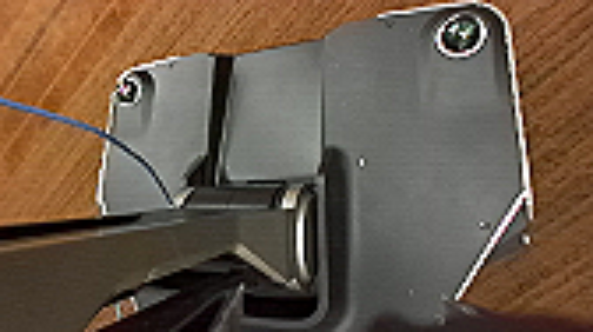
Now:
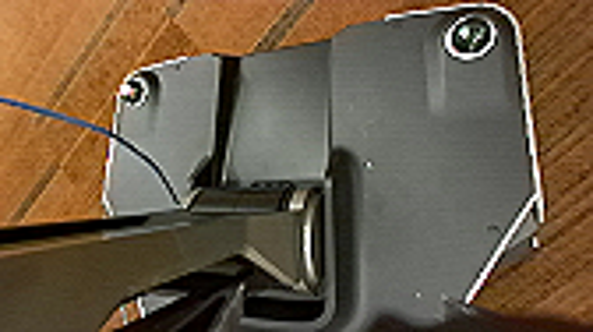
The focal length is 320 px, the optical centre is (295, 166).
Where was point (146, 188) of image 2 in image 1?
[139, 188]
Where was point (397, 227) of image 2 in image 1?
[389, 225]
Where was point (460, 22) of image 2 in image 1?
[449, 21]
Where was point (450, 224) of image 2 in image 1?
[441, 221]
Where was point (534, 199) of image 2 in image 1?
[524, 196]
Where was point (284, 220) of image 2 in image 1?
[276, 218]
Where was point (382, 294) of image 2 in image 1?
[375, 292]
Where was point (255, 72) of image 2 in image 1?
[249, 71]
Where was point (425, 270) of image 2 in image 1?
[417, 267]
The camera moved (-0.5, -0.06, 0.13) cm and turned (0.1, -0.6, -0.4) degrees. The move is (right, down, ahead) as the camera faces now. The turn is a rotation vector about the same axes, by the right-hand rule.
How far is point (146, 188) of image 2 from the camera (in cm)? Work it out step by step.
Same point in image 1: (139, 188)
Lens distortion: small
Corrected for the turn = (139, 188) rotated by (-0.1, 0.6, 0.4) degrees = (143, 187)
Disparity in x = 143 − 146 = -3 px, too small to triangulate
Depth by eye ≈ 54.0 cm
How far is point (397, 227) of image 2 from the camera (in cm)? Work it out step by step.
Same point in image 1: (389, 225)
Lens distortion: small
Corrected for the turn = (389, 225) rotated by (-0.1, 0.6, 0.4) degrees = (392, 226)
Disparity in x = 392 − 397 = -5 px, too small to triangulate
Depth by eye ≈ 39.1 cm
